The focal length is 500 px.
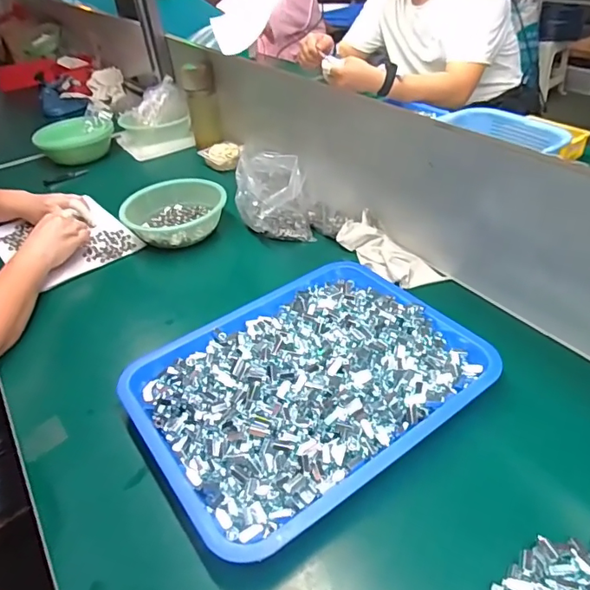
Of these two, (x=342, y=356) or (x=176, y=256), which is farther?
(x=176, y=256)

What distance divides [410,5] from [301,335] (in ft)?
4.064

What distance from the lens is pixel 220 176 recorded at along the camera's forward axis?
1122 millimetres

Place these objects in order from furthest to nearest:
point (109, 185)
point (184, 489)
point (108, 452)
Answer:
point (109, 185)
point (108, 452)
point (184, 489)

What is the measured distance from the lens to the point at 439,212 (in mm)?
723

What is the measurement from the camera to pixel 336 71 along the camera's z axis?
120.5cm

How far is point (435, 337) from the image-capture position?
0.613 m

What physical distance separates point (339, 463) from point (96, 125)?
3.566 feet

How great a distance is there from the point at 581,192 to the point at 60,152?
1106mm

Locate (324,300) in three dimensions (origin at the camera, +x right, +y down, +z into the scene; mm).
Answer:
(40, 7, 676)

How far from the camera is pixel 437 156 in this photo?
68.2 centimetres

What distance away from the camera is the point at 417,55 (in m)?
1.456

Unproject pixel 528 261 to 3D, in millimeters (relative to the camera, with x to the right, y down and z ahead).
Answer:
(296, -43, 628)

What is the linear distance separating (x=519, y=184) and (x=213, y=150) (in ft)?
2.358

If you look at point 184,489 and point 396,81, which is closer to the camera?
point 184,489

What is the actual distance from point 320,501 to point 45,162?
1.158 metres

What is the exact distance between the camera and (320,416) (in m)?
0.522

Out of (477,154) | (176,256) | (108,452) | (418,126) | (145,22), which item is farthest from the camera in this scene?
(145,22)

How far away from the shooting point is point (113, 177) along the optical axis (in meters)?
1.167

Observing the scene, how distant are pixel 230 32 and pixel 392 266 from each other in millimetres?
381

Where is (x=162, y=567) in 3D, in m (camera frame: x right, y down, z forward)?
(-0.122, 0.252, 0.456)

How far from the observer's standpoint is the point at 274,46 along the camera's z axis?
6.275 feet

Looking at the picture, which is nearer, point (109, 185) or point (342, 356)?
point (342, 356)
